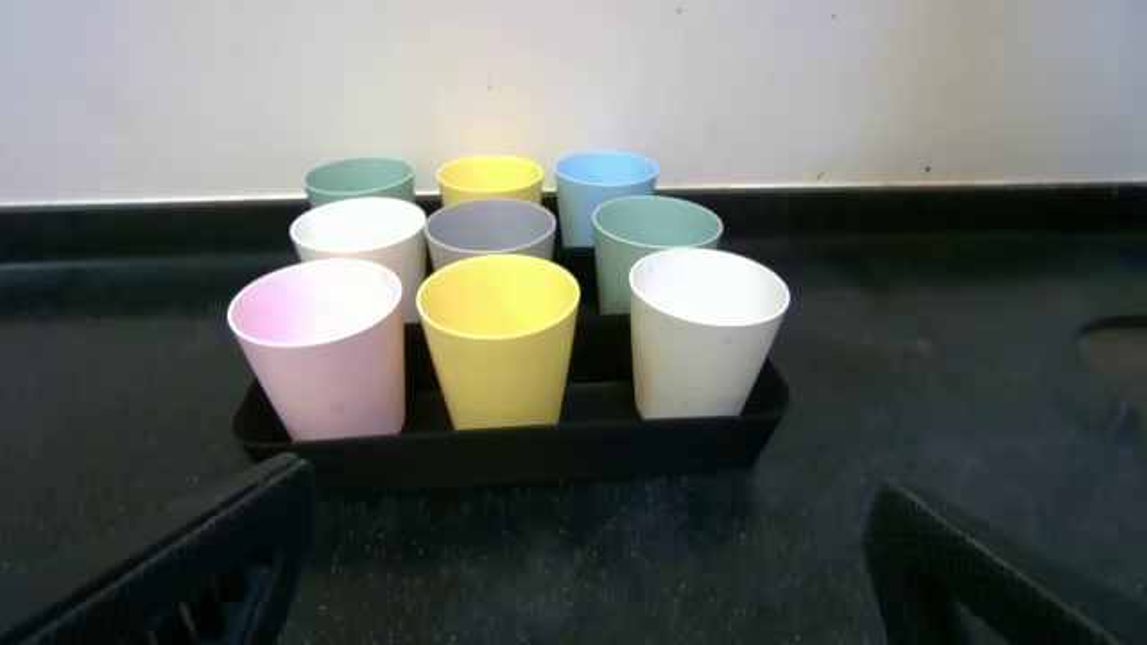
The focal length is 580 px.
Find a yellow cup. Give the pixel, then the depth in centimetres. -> (499,337), 23.2 cm
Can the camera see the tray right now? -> yes
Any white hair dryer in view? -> no
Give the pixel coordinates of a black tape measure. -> I can't find the black tape measure in this picture.
